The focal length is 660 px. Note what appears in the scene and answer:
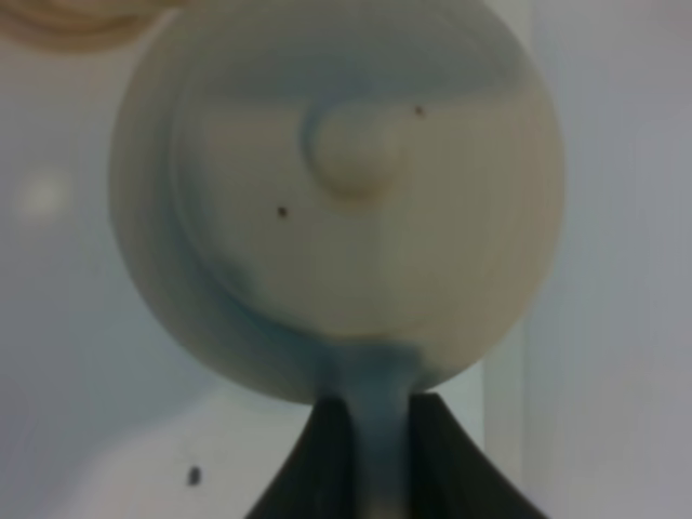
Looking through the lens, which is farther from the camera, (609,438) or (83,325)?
(609,438)

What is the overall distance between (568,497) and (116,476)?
27.5 cm

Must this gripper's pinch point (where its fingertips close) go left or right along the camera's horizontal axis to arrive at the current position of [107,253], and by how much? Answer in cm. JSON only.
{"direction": "left", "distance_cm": 7.3}

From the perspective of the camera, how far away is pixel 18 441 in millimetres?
187

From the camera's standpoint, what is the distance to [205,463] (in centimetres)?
24.4

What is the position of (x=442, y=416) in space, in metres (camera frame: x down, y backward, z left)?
(0.025, -0.104, -0.015)

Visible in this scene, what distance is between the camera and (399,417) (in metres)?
0.108

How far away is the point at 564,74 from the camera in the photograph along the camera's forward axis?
0.313 meters

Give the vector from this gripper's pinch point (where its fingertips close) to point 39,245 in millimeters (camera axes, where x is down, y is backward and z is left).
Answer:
(-34, -59, 86)

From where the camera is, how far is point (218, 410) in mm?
243

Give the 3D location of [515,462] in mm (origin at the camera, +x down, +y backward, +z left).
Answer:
(121, -397, -100)

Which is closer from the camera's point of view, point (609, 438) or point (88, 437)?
point (88, 437)

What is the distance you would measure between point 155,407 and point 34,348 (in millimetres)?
50

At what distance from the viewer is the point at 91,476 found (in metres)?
0.210

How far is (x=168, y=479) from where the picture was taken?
23.4 cm

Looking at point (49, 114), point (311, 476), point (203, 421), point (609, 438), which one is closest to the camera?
point (311, 476)

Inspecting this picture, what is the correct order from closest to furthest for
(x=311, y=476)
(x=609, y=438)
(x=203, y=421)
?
1. (x=311, y=476)
2. (x=203, y=421)
3. (x=609, y=438)

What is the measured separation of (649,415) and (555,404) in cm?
4.9

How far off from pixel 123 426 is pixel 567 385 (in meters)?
0.247

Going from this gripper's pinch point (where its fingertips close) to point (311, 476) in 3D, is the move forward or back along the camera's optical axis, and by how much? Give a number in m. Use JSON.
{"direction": "back", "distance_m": 0.031}

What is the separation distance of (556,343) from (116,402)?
0.242m

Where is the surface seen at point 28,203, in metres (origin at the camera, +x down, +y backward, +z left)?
(-0.015, -0.174, 0.084)

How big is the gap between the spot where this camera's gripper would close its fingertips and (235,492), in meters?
0.159

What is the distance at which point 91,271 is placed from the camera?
19.1 cm

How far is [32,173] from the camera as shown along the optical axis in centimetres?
17.3

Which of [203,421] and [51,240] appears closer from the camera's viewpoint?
[51,240]
